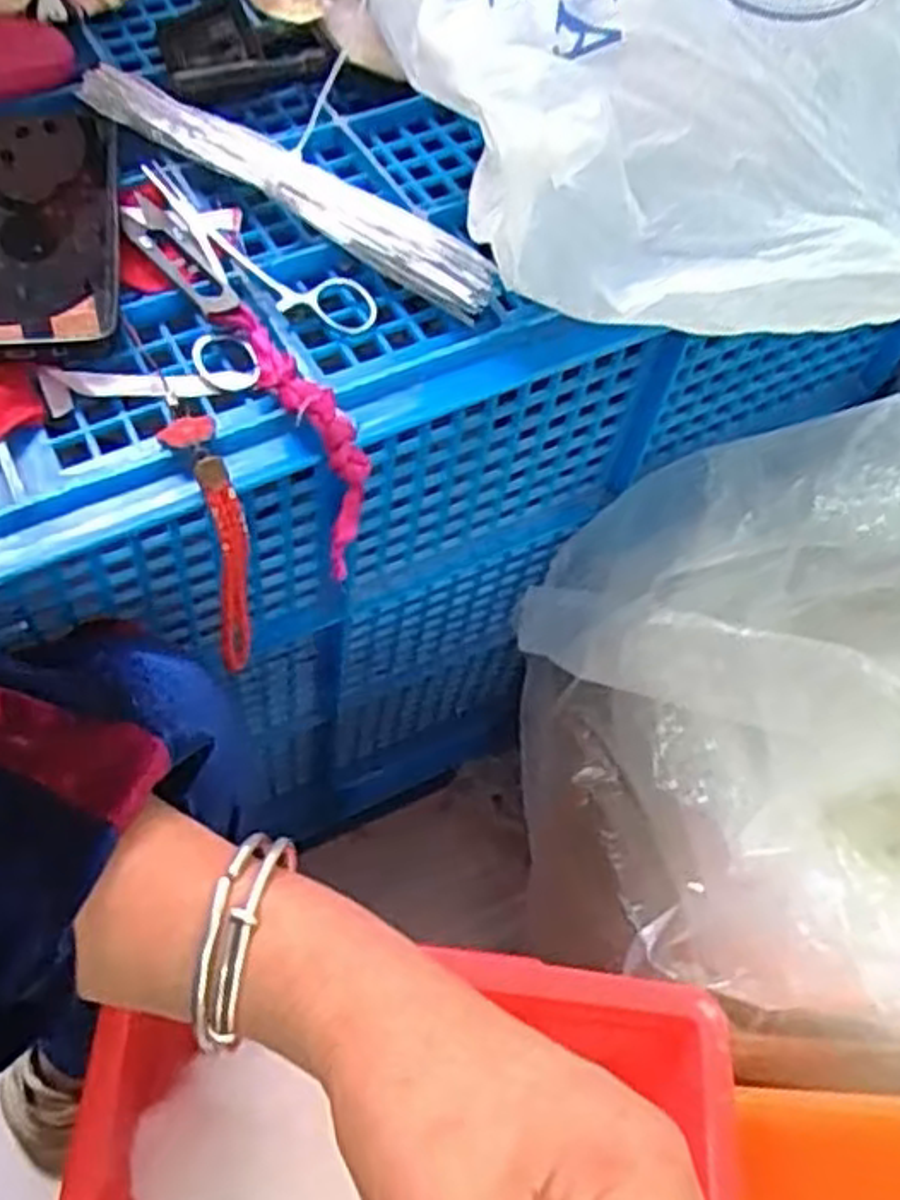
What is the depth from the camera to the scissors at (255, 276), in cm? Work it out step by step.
Edges: (155, 161), (344, 338)
Actual span across the line of sight ~ 12.1 cm
Span in pixels = sqrt((344 - 155)**2 + (338 - 161)**2) = 259 px
Focal length ~ 1020 px
Depth = focal length * actual span / span in pixels = 1020 * 12.1 / 259 = 47.7 cm
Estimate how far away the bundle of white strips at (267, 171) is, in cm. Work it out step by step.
Edges: (91, 70), (494, 299)
Actual span across the line of sight ~ 22.3 cm
Span in pixels = sqrt((494 - 91)**2 + (299 - 70)**2) = 464 px
Depth = focal length * actual span / span in pixels = 1020 * 22.3 / 464 = 49.0 cm
